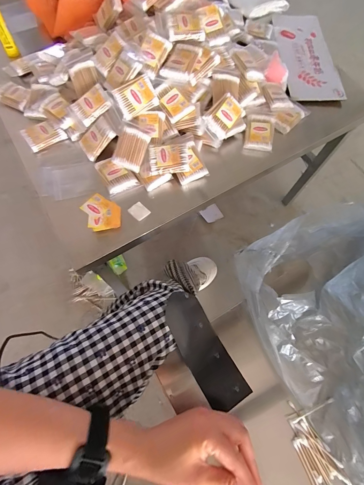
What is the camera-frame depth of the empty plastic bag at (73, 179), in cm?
49.7
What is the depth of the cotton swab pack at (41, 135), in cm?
52.0
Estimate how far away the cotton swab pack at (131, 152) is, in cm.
48.3
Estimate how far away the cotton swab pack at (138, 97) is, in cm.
47.8
